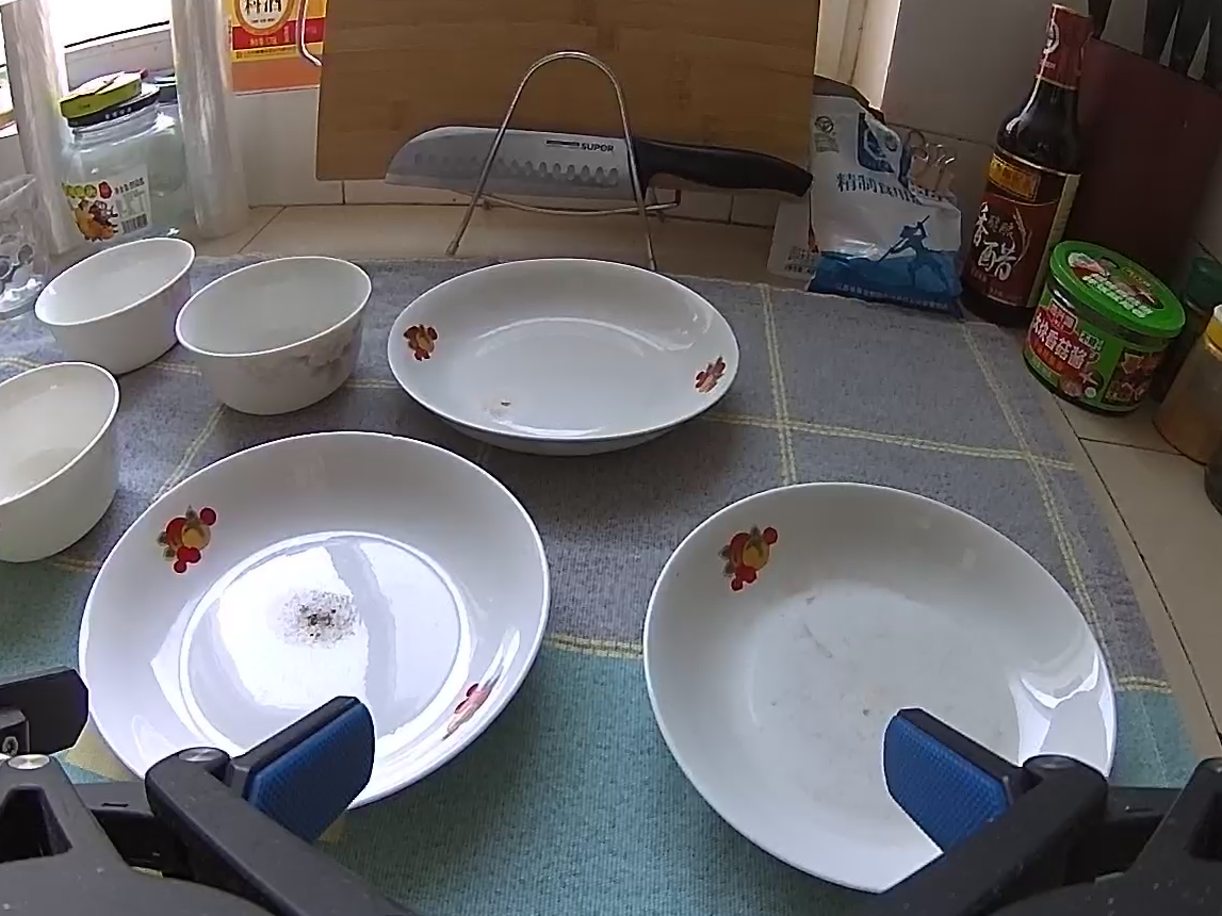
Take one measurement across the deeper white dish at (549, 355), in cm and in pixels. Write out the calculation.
True size ≈ 18.0 cm
Edge pixels: (389, 356), (737, 356)
Apparent size = 737 - 389 = 348 px
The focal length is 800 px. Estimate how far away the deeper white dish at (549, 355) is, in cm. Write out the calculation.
Depth = focal length * true size / apparent size = 800 * 18.0 / 348 = 41.4 cm
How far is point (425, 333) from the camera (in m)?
0.419
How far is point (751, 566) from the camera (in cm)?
32.1
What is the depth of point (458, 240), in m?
0.537
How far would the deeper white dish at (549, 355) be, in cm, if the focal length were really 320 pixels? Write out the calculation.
Depth = focal length * true size / apparent size = 320 * 18.0 / 348 = 16.6 cm
